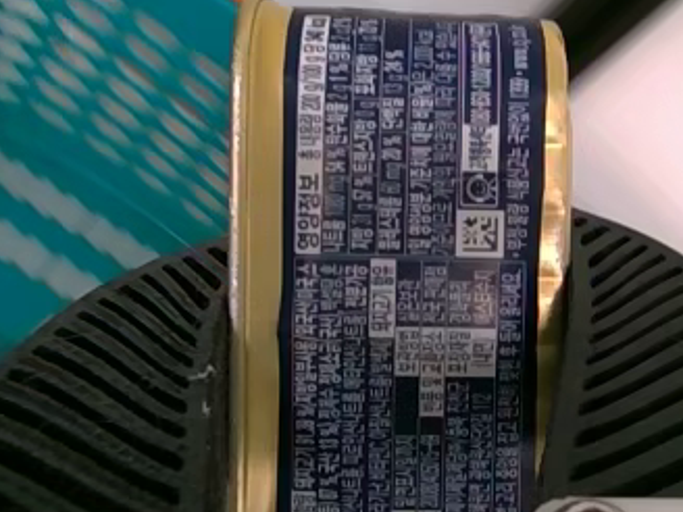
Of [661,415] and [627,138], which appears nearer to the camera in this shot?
[661,415]

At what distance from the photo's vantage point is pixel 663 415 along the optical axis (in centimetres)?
8.7

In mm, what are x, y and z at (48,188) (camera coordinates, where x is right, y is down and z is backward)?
(-172, -41, -512)

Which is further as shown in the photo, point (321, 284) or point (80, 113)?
point (80, 113)

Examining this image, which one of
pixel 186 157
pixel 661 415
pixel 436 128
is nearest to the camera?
pixel 661 415

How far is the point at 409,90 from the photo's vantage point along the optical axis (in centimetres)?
10.9

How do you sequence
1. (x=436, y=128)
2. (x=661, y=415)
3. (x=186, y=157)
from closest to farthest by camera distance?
(x=661, y=415)
(x=436, y=128)
(x=186, y=157)

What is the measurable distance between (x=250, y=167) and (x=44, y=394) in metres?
0.037

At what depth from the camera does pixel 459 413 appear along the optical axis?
4.31 inches

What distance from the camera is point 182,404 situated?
0.321ft

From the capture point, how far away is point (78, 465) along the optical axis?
3.53 inches

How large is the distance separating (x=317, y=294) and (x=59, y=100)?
0.429 metres

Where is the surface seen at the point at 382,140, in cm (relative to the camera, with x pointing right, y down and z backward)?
(0.6, -1.5, -10.9)

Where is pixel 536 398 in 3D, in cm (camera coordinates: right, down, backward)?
(2.7, 1.9, -10.9)

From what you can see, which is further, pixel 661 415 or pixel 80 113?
pixel 80 113

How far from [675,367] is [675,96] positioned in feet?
1.387

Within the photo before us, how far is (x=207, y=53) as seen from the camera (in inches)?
17.31

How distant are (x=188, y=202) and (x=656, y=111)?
0.970 feet

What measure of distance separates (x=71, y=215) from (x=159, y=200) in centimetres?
5.0

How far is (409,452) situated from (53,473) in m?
0.045

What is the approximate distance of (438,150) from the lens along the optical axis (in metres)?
0.108

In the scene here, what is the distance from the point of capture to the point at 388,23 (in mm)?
110

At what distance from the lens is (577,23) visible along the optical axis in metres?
0.420
